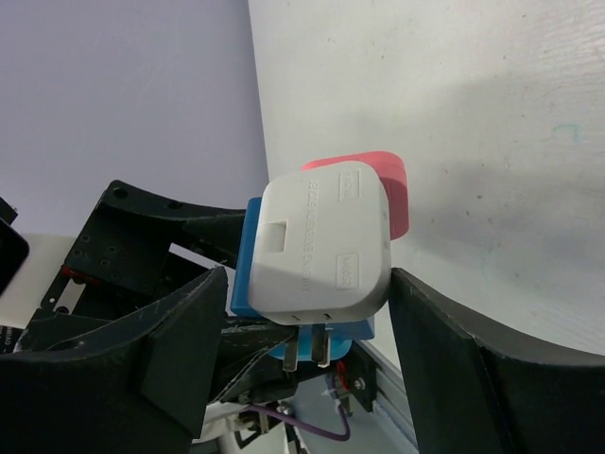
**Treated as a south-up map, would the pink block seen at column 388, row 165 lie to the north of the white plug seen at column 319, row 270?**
no

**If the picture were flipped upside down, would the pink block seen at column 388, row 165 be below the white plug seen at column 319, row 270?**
yes

